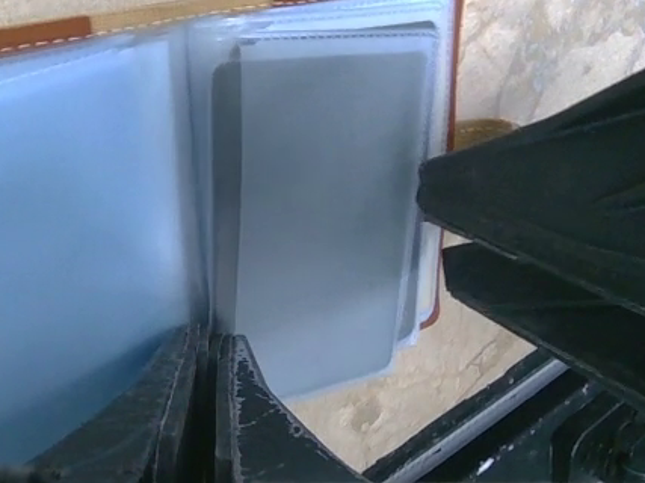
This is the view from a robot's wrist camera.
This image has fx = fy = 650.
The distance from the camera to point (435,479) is 25cm.
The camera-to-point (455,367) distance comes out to 24cm.
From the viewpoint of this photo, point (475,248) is 17cm away.
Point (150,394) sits 10cm from the camera.
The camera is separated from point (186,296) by 13cm.
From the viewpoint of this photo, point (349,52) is 14cm away.
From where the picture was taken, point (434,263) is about 20cm away.
